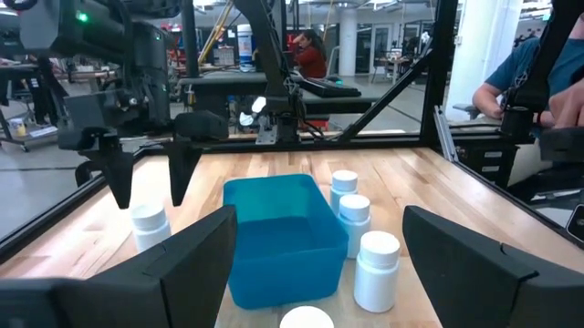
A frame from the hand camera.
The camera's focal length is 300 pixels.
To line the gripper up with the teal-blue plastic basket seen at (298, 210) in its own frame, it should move 0.5 cm to the left and 17.1 cm down.
